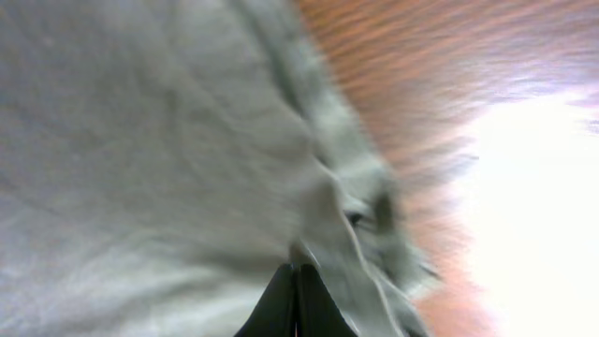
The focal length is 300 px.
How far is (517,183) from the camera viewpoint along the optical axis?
0.269ft

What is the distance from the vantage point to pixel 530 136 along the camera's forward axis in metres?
0.076

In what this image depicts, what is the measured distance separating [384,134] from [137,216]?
8.8 cm

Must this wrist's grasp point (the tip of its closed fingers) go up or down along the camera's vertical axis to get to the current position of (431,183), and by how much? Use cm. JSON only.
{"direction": "up", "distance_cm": 3.0}

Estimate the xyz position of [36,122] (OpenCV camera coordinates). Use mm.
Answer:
(-83, -14, 95)

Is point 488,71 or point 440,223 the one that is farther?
point 440,223

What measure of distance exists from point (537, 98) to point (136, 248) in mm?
132

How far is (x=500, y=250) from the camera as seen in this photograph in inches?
3.65

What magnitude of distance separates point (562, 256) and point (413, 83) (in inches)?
2.84

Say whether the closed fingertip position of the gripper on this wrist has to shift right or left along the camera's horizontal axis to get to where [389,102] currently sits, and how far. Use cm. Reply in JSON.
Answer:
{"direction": "right", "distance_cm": 2.4}

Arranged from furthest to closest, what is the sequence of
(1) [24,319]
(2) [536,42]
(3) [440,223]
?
(1) [24,319] → (3) [440,223] → (2) [536,42]

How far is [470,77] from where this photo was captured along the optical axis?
0.234 feet

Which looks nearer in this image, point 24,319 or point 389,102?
point 389,102

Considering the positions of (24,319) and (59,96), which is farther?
(24,319)

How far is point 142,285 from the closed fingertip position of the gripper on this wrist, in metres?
0.065

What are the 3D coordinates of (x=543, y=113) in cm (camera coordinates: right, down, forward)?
(6.0, -1.3, 7.3)

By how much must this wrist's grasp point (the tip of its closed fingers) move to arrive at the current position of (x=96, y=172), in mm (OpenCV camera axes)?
(-68, -33, 8)

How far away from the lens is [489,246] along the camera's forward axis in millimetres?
93

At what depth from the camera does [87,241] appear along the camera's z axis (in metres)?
0.114

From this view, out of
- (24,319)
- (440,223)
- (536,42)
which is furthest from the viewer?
(24,319)

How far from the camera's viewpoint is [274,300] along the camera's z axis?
0.068 metres

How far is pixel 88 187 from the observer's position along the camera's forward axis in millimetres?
105

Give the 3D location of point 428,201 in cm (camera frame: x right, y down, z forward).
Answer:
(3.8, 1.0, 8.8)

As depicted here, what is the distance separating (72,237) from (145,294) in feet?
0.115

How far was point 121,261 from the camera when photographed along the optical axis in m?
0.115

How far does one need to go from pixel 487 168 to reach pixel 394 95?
0.033 m

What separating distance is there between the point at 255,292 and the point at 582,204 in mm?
105
